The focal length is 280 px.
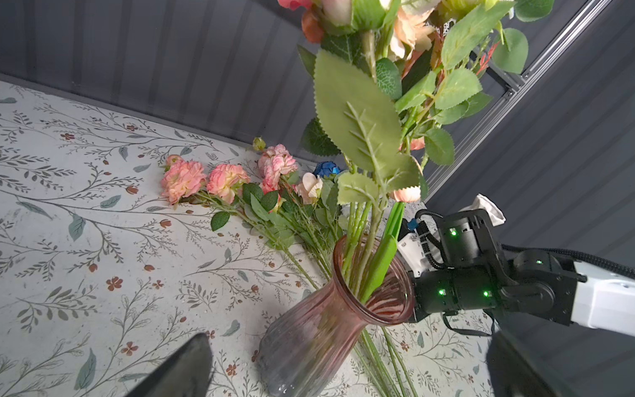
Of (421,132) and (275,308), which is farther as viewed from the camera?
(275,308)

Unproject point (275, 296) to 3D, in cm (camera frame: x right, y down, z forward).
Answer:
(-6.4, 14.6, 46.8)

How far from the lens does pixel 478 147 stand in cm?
88.9

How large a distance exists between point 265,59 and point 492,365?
62.7cm

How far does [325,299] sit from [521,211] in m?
0.735

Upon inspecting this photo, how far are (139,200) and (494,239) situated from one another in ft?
1.713

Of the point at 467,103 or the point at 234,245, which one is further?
the point at 234,245

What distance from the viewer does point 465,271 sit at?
0.373 m

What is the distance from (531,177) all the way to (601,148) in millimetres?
165

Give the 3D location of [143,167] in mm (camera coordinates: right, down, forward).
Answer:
(-289, -50, 512)

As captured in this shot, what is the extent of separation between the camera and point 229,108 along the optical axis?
2.160 feet

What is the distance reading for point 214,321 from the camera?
1.323 feet

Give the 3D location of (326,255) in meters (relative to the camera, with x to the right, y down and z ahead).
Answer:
(0.021, 0.101, 0.541)

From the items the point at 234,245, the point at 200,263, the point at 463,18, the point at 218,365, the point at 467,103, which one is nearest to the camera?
the point at 463,18

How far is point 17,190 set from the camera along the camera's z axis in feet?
1.319

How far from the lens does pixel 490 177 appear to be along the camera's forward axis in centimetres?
83.7

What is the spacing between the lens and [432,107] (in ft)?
0.772

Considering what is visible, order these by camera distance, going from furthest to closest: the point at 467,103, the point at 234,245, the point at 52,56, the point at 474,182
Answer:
the point at 474,182
the point at 52,56
the point at 234,245
the point at 467,103

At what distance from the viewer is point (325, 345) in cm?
30.5

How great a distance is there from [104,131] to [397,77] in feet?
1.744

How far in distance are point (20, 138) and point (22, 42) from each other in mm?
179

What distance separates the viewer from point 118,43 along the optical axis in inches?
20.93

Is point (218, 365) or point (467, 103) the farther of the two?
point (218, 365)
